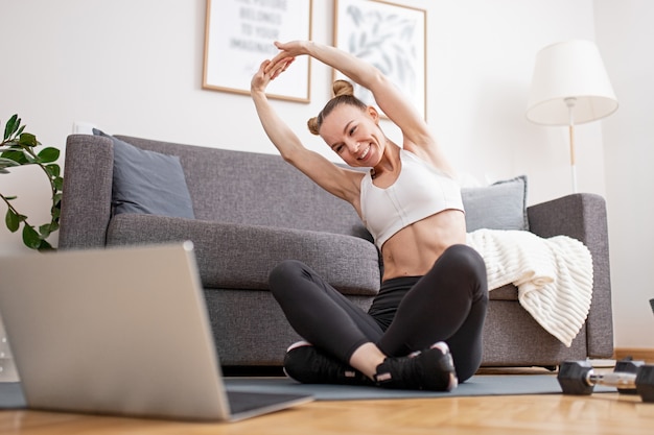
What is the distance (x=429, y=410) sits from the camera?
103 centimetres

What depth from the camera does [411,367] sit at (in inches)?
49.7

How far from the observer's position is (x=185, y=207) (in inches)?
95.0

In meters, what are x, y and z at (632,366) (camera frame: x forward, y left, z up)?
(1.24, -0.57, -0.28)

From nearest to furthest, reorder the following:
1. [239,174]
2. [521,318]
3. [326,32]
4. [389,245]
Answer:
[389,245] → [521,318] → [239,174] → [326,32]

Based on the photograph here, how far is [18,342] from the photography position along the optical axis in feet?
3.10

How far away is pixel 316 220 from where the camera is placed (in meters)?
2.84

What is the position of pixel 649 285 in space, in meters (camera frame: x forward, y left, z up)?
(3.39, -1.66, -0.35)

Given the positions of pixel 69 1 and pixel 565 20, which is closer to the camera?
pixel 69 1

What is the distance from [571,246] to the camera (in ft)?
7.88

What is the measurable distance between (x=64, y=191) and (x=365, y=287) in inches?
38.4

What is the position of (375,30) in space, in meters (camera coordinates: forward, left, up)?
(3.43, -0.25, 0.97)

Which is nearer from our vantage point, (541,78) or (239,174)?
(239,174)

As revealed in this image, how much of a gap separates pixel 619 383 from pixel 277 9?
2.53m

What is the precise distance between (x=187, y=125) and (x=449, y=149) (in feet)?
4.56

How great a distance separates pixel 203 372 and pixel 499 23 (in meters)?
3.44

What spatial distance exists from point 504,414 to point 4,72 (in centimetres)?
252

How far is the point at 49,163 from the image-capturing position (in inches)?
102

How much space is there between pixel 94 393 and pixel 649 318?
315 cm

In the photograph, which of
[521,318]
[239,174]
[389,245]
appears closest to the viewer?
[389,245]

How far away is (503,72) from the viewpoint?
3.70 meters

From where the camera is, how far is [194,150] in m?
2.72

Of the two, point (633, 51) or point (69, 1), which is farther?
point (633, 51)
